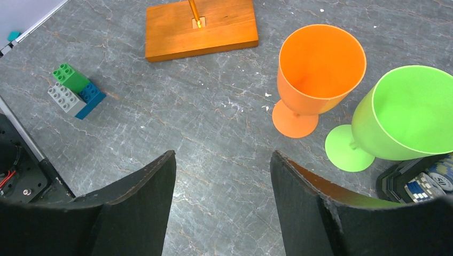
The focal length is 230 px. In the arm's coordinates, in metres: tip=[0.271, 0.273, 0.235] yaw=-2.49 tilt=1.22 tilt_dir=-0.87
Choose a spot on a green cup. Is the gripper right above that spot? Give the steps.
Green cup: at (400, 130)
Going straight down, the gripper lands at: (240, 185)
Gap right in the picture ≈ 0.193 m
Gap up in the picture ≈ 0.052 m
Picture right, in the arm's axes = (cos(yaw), sin(yaw)) = (cos(-2.49), sin(-2.49)) = (-0.795, -0.606)
Picture up, in the arm's axes = (-sin(yaw), cos(yaw)) = (0.606, -0.795)
Move = gap right × picture right + gap up × picture up = 0.193 × (-0.795, -0.606) + 0.052 × (0.606, -0.795) = (-0.122, -0.158) m
New position = tip + move = (0.271, 0.273) + (-0.122, -0.158) = (0.149, 0.115) m
Distance to move = √((-0.122)² + (-0.158)²) = 0.200 m
Lined up (within 0.02 m)? 0.200 ≥ 0.02, so no
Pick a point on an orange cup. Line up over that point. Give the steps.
Orange cup: at (321, 58)
Going straight down, the gripper lands at: (240, 185)
Gap right in the picture ≈ 0.106 m
Gap up in the picture ≈ 0.134 m
Picture right, in the arm's axes = (cos(yaw), sin(yaw)) = (cos(-2.49), sin(-2.49)) = (-0.795, -0.606)
Picture up, in the arm's axes = (-sin(yaw), cos(yaw)) = (0.606, -0.795)
Move = gap right × picture right + gap up × picture up = 0.106 × (-0.795, -0.606) + 0.134 × (0.606, -0.795) = (-0.003, -0.171) m
New position = tip + move = (0.271, 0.273) + (-0.003, -0.171) = (0.268, 0.102) m
Distance to move = √((-0.003)² + (-0.171)²) = 0.171 m
Lined up before the move (within 0.02 m)? 0.171 ≥ 0.02, so no
